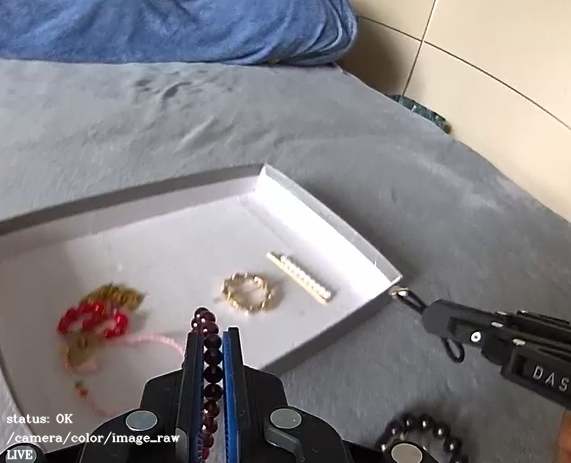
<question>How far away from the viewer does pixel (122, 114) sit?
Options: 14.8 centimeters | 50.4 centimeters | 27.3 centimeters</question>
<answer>50.4 centimeters</answer>
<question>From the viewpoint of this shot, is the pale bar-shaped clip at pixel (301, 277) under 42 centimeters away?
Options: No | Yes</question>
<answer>Yes</answer>
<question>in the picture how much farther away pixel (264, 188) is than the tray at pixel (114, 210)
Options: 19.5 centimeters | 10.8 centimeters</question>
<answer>10.8 centimeters</answer>
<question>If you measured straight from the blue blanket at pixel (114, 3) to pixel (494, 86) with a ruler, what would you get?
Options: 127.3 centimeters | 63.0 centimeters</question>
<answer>127.3 centimeters</answer>
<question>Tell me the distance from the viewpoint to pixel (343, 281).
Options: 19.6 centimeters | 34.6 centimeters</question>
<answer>34.6 centimeters</answer>
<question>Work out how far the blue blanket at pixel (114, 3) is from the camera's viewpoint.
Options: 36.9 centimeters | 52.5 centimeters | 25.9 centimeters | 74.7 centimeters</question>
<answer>74.7 centimeters</answer>
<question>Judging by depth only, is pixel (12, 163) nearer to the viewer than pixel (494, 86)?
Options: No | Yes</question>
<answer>Yes</answer>
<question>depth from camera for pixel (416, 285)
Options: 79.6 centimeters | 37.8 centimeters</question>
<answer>37.8 centimeters</answer>
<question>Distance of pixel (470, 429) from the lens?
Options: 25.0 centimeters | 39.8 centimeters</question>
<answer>25.0 centimeters</answer>
